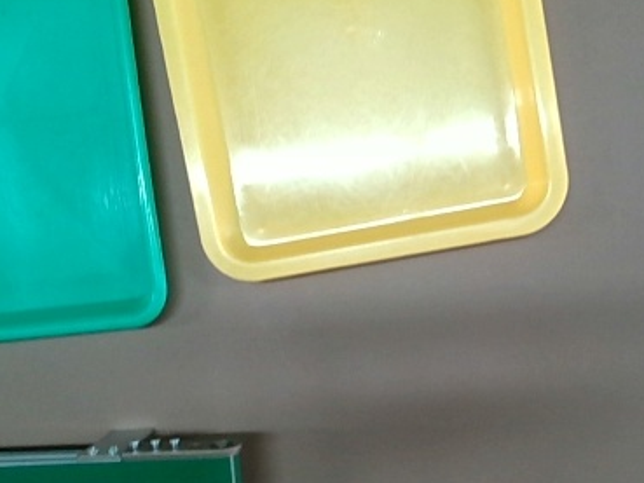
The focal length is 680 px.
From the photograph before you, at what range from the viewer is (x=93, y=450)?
0.48 meters

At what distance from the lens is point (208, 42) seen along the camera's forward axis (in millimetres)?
519

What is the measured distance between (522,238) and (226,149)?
9.10 inches

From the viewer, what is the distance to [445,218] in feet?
1.63

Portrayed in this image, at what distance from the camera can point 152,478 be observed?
46.7 centimetres

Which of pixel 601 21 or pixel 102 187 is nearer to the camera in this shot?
pixel 601 21

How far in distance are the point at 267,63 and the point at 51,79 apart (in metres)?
0.17

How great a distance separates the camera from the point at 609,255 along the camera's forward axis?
19.13 inches

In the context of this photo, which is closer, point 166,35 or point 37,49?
point 166,35

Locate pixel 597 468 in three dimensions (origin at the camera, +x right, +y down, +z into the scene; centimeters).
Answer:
(21.1, 17.3, 49.0)

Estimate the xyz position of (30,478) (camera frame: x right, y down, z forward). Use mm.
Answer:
(-206, 168, 477)

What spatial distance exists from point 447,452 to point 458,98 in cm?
26.7

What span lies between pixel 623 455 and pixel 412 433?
16.2cm

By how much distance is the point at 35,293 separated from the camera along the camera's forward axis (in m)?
0.54

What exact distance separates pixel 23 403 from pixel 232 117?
284mm

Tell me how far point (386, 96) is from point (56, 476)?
1.183 feet

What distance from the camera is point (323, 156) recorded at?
1.681 ft

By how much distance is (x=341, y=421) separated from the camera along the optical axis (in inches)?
20.26

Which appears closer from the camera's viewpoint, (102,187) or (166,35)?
(166,35)

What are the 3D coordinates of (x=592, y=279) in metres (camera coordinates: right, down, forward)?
(0.201, 0.028, 0.488)

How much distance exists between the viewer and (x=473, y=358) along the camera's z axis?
1.642 ft
